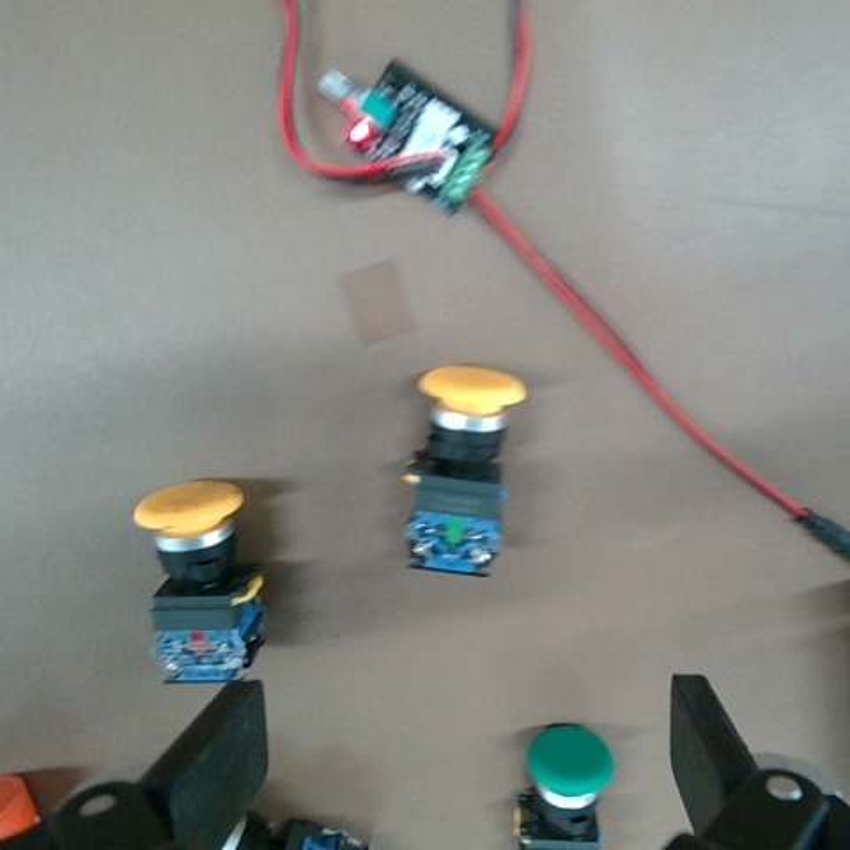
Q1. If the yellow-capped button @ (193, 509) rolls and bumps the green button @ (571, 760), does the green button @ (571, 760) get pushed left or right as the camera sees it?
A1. right

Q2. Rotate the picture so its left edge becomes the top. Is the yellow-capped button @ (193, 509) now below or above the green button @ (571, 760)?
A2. above

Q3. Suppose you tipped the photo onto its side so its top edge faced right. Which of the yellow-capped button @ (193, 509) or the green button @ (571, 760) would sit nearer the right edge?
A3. the yellow-capped button

